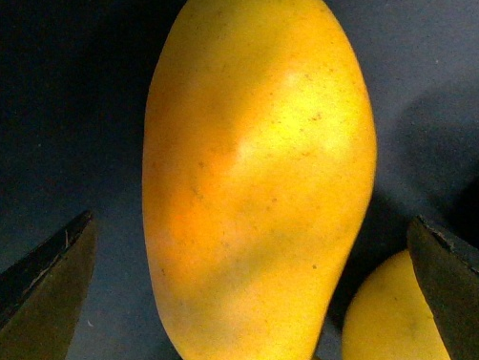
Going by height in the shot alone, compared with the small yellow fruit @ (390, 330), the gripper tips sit higher.
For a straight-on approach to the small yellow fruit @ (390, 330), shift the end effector 4.1 centimeters right and 3.2 centimeters down.
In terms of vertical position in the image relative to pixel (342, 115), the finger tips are further down.
